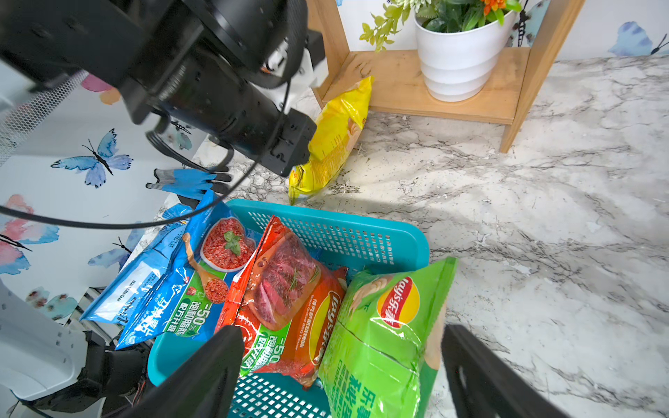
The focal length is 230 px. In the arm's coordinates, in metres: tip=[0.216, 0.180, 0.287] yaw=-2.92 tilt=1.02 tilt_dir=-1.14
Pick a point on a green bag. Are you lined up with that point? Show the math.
Green bag: pixel (373, 366)
Where the gripper would land if lowered straight down: (380, 346)
Offset right in the image ~ -0.006 m
Offset up in the image ~ -0.013 m
Image right, in the arm's axes = (cos(yaw), sin(yaw)) = (cos(-2.92), sin(-2.92)) = (-0.976, -0.220)
Image up, in the arm's axes = (-sin(yaw), cos(yaw)) = (0.220, -0.976)
Move = offset right * image right + offset up * image up = -0.006 * (-0.976, -0.220) + (-0.013) * (0.220, -0.976) = (0.003, 0.014) m
Goal = tip + move = (0.216, 0.180) + (0.003, 0.014) = (0.219, 0.194) m
Distance to move = sqrt(0.003**2 + 0.014**2) = 0.014 m
Lined up (within 0.02 m)? 0.014 < 0.02, so yes
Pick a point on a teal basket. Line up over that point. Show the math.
Teal basket: pixel (359, 241)
Where the gripper would land if lowered straight down: (380, 346)
Offset right in the image ~ -0.038 m
Offset up in the image ~ 0.127 m
Image right, in the arm's axes = (cos(yaw), sin(yaw)) = (cos(-2.92), sin(-2.92)) = (-0.976, -0.220)
Image up, in the arm's axes = (-sin(yaw), cos(yaw)) = (0.220, -0.976)
Move = offset right * image right + offset up * image up = -0.038 * (-0.976, -0.220) + 0.127 * (0.220, -0.976) = (0.065, -0.116) m
Goal = tip + move = (0.216, 0.180) + (0.065, -0.116) = (0.281, 0.064) m
Distance to move = sqrt(0.065**2 + (-0.116)**2) = 0.133 m
Already lined up (within 0.02 m)? 0.133 >= 0.02, so no
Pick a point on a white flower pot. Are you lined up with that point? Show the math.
White flower pot: pixel (458, 57)
Where the gripper would land if lowered straight down: (380, 346)
Offset right in the image ~ 0.127 m
Offset up in the image ~ 0.311 m
Image right, in the arm's axes = (cos(yaw), sin(yaw)) = (cos(-2.92), sin(-2.92)) = (-0.976, -0.220)
Image up, in the arm's axes = (-sin(yaw), cos(yaw)) = (0.220, -0.976)
Move = offset right * image right + offset up * image up = 0.127 * (-0.976, -0.220) + 0.311 * (0.220, -0.976) = (-0.056, -0.331) m
Goal = tip + move = (0.216, 0.180) + (-0.056, -0.331) = (0.160, -0.151) m
Distance to move = sqrt((-0.056)**2 + (-0.331)**2) = 0.336 m
Lined up (within 0.02 m)? 0.336 >= 0.02, so no
